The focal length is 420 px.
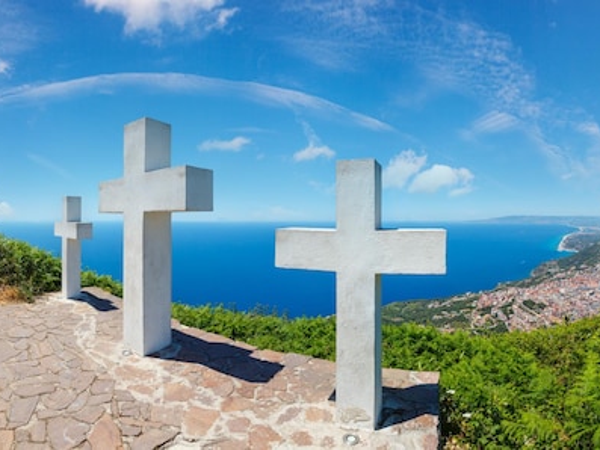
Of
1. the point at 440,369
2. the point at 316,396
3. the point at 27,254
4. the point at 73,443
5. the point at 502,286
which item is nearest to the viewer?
the point at 73,443

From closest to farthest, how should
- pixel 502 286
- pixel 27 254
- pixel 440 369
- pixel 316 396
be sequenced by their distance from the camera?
pixel 316 396, pixel 440 369, pixel 27 254, pixel 502 286

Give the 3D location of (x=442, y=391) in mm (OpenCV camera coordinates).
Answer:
(1547, 1811, 4530)

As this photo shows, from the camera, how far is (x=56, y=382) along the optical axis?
4909 mm

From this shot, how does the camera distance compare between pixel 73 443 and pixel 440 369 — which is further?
pixel 440 369

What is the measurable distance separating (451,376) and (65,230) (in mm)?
8132

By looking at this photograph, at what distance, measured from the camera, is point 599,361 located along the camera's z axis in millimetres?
5480

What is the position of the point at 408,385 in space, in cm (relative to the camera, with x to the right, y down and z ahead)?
(119, 176, 458)

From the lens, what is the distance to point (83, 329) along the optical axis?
6828 millimetres

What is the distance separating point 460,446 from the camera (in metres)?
3.91

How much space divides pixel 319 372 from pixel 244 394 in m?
0.99

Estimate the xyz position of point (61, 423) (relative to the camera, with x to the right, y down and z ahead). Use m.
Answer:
(-2.24, 1.87, 4.10)

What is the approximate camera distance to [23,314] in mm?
7625

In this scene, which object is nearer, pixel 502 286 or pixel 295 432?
pixel 295 432

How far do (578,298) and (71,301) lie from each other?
21301 mm

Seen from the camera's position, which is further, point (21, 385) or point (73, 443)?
point (21, 385)

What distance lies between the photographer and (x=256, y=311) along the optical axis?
30.0 feet

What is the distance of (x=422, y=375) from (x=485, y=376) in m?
1.02

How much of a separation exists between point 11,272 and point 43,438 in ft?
24.2

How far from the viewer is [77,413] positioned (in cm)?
428

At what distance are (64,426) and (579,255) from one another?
57949 millimetres

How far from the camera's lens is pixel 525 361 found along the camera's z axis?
6.13m

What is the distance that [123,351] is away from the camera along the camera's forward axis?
5.93 metres
